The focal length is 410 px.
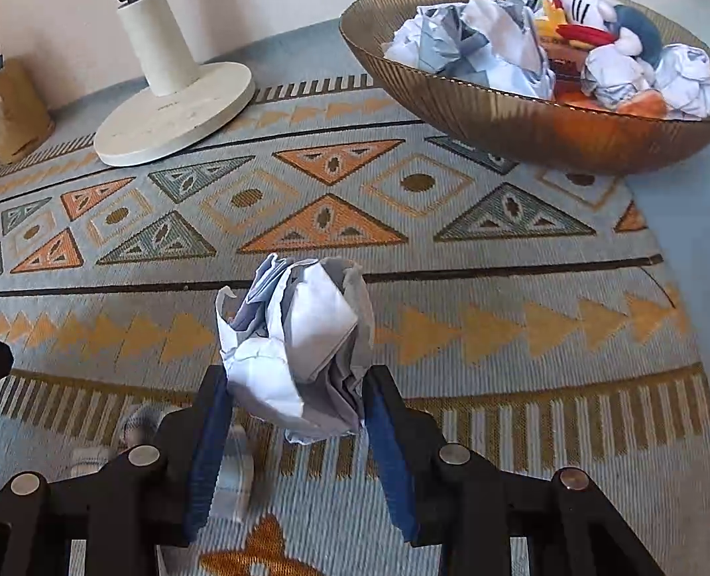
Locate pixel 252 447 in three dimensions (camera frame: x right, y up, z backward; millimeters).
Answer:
(-37, -61, -143)

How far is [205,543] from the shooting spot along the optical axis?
120 millimetres

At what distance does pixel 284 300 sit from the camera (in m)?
0.10

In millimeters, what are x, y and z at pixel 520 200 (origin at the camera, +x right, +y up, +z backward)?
(89, 45, -202)

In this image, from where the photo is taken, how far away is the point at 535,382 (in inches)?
5.67

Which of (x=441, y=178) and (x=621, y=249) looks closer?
(x=621, y=249)

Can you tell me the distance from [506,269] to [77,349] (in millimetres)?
218

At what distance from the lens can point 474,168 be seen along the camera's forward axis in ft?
0.73

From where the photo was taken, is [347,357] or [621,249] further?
[621,249]

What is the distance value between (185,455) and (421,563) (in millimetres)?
89

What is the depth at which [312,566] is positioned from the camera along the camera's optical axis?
11.4cm

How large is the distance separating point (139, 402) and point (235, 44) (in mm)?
366

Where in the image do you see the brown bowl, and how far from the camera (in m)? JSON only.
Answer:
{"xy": [521, 122], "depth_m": 0.144}

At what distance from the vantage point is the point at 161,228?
227 millimetres

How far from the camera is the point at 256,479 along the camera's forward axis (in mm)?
135

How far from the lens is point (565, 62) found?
194 mm

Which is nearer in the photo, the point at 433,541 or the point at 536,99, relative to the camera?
the point at 433,541
